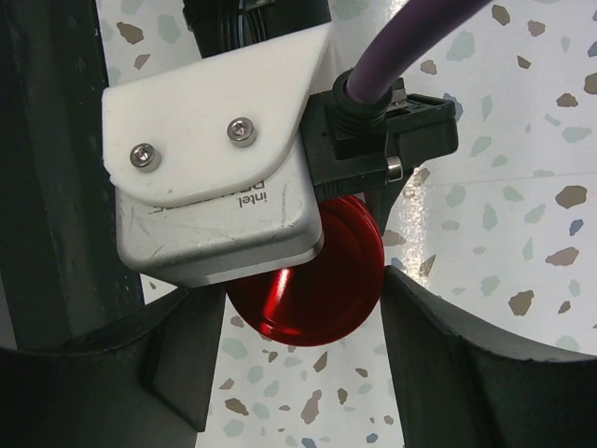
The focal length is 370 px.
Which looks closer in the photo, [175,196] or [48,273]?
[175,196]

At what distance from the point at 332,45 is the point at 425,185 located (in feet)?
0.60

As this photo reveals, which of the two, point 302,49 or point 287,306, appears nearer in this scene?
point 302,49

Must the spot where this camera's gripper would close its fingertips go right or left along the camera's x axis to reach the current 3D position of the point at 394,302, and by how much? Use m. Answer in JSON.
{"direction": "right", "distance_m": 0.026}

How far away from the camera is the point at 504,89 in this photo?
0.23m

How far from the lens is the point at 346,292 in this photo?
131 millimetres

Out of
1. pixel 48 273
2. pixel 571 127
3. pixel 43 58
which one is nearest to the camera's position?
pixel 571 127

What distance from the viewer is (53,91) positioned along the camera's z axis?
10.17 inches

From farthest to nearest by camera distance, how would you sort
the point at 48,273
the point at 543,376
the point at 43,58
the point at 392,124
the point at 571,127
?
the point at 48,273, the point at 43,58, the point at 571,127, the point at 392,124, the point at 543,376

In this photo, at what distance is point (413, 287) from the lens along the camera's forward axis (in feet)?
0.36

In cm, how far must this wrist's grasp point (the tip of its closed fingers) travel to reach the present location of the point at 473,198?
15.2

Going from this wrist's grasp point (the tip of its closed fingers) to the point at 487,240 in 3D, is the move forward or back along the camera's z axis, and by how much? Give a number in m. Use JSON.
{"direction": "forward", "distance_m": 0.098}

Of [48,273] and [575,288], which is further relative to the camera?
[48,273]

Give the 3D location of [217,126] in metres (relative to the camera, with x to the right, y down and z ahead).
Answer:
(-0.017, -0.020, 0.072)

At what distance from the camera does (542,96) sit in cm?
22.9

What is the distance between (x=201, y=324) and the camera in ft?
0.28

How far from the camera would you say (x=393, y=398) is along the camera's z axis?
0.09m

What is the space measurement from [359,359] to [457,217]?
125mm

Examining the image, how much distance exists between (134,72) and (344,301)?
0.746 feet

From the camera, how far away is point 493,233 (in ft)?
0.81

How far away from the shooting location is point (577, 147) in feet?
0.76

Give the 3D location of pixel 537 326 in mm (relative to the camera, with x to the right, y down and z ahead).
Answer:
(162, 67, 253)

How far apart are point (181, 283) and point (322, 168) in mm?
42

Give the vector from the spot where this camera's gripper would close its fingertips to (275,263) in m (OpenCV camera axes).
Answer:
(-0.005, -0.010, -0.065)

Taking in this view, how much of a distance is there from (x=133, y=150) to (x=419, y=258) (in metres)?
0.22

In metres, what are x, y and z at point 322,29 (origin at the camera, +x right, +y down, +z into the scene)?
(0.003, -0.042, 0.076)
